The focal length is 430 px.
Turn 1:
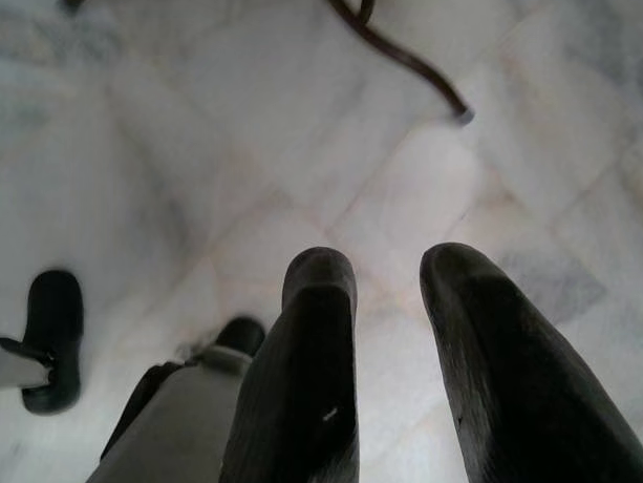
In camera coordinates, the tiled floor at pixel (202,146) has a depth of 25.1in.
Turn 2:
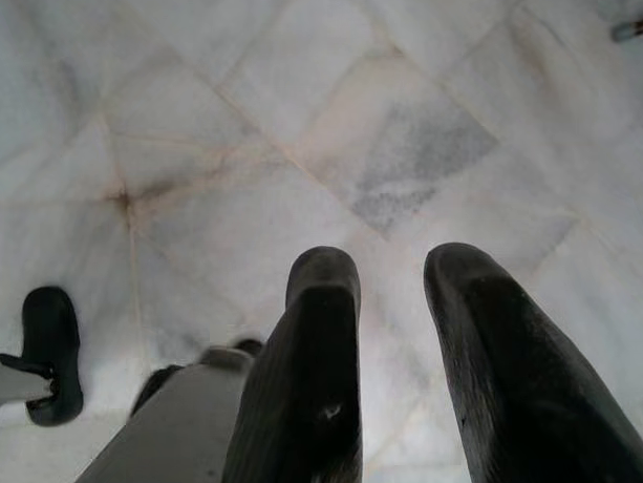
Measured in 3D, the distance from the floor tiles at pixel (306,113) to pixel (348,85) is 3.2in.
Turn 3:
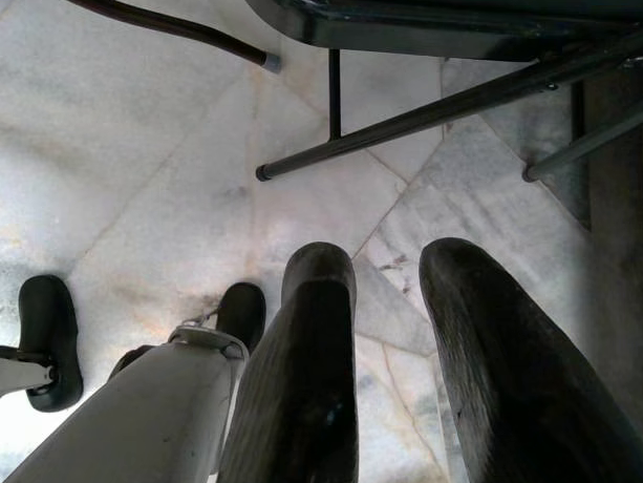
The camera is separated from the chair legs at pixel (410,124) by 15.8in.
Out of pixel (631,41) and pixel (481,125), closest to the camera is pixel (631,41).
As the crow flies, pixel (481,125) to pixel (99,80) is 23.8in.
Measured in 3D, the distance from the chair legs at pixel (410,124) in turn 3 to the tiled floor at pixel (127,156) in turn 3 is 17.8in.
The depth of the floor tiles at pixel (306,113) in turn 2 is 26.2in.
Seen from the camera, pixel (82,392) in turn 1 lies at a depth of 23.6in.
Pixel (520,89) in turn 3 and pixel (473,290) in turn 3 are 11.1in apart.
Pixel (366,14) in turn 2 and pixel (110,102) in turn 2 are 16.7in apart.
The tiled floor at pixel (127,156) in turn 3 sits 25.5in from the camera.
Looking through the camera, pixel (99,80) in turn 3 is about 25.4in away.
